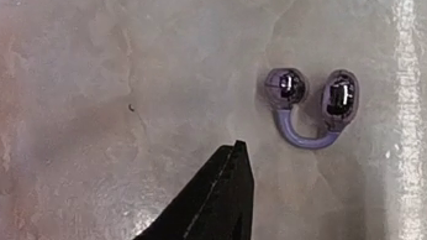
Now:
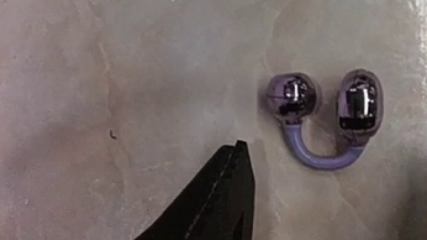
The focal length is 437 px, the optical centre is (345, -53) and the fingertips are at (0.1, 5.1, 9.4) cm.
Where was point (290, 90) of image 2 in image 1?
[285, 81]
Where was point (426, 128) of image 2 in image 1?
[392, 122]
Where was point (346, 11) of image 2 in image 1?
[334, 20]
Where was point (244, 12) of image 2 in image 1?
[250, 14]
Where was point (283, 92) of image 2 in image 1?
[279, 82]
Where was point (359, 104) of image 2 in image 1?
[340, 97]
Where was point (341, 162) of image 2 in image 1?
[320, 144]
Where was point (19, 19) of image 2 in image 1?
[49, 1]
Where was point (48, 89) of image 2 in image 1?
[74, 65]
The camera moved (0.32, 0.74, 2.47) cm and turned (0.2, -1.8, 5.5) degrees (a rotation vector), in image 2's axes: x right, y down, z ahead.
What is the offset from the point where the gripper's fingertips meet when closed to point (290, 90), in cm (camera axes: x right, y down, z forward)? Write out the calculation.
Match in image 1: (285, 81)
Lens distortion: small
With the camera's turn undone = (285, 81) rotated by (-0.2, 1.8, -5.5) degrees = (312, 87)
Shift in x = 312 - 290 = 22 px
Pixels from centre = 312 - 345 = -33 px
Depth = (focal length · move right - pixels from centre · move ahead) / shift = (437 · 0.32 - (-33) · 2.47) / 22 = (139.84 - (-81.51)) / 22 = 221.35 / 22 = 10.1 cm
Right of the camera = (x - centre x) · depth / focal length = (290 - 345) · 10.1 / 437 = -1.3 cm
Down from the camera = (y - centre y) · depth / focal length = (90 - (-53)) · 10.1 / 437 = 3.3 cm
Offset = (right, down, depth) - fingertips = (-1.3, 3.3, 10.1) - (0.1, 5.1, 9.4) = (-1.4, -1.8, 0.7) cm
Between the fingers? maybe
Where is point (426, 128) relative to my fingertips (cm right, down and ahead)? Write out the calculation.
Match in image 1: (392, 122)
Lens distortion: too large to triangulate
Depth by eye ≈ 10.9 cm
Right of the camera ≈ 2.2 cm
Down from the camera ≈ 4.8 cm
Offset = (right, down, depth) - fingertips = (2.2, 4.8, 10.9) - (0.1, 5.1, 9.4) = (2.1, -0.3, 1.5) cm
Between the fingers? maybe
